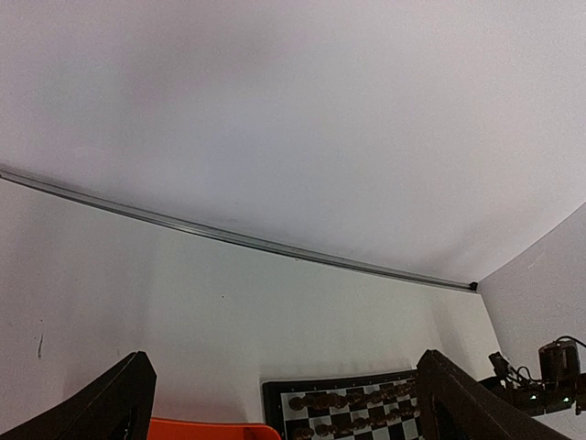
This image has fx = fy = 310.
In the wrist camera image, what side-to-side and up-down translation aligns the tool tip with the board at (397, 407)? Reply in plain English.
0.163 m right and 0.319 m down to line up with the board.

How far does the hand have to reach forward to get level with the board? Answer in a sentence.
It's 0.155 m.

